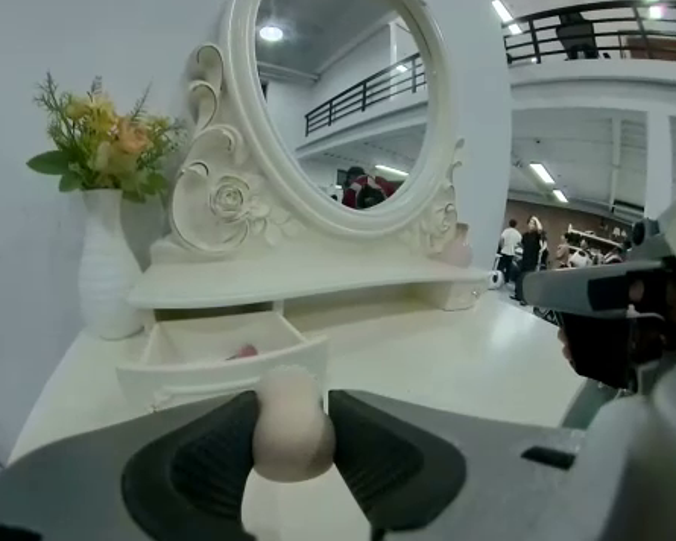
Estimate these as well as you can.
the beige egg-shaped makeup sponge seen at (295, 423) distance to camera:
7.8 cm
